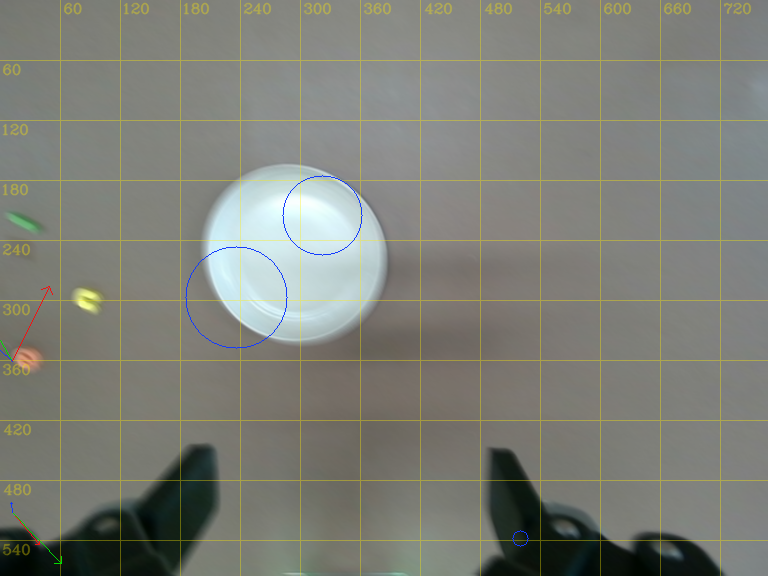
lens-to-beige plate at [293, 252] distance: 0.535 m
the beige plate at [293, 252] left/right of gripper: Left
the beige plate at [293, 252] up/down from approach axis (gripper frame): 0.059 m up
